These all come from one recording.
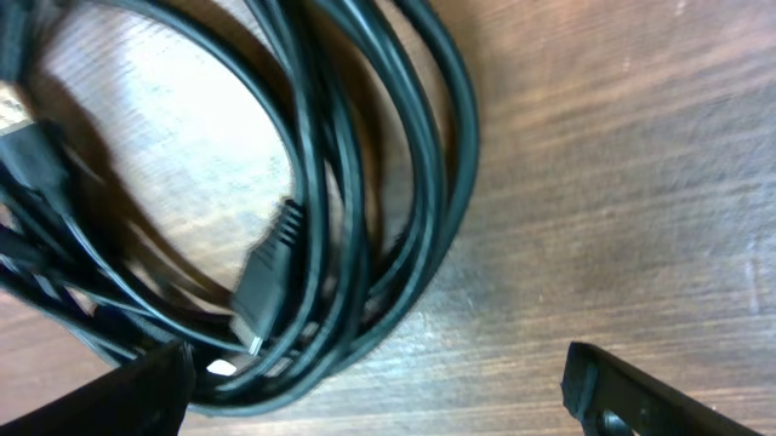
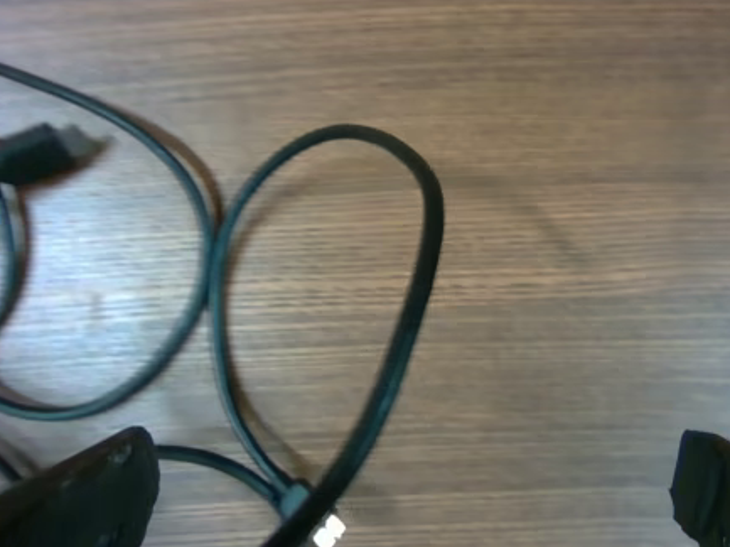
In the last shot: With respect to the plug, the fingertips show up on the right side of the frame.
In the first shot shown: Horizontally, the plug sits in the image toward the left.
